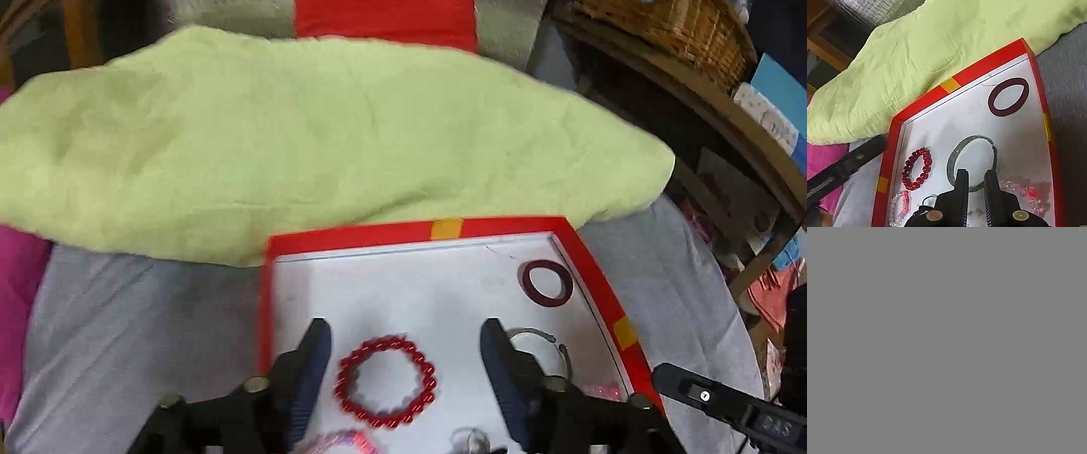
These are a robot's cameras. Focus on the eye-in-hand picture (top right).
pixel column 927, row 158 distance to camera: 27.4 centimetres.
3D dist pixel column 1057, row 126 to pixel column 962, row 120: 12.3 centimetres.
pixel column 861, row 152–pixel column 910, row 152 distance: 13.7 centimetres.
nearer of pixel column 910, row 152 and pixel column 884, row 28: Pixel column 910, row 152.
